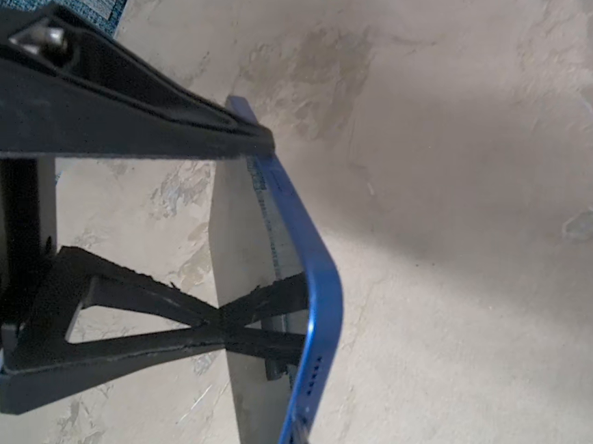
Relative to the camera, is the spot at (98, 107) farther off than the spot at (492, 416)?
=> No
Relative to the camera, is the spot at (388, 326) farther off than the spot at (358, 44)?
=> No
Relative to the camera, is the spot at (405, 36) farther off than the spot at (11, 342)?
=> Yes
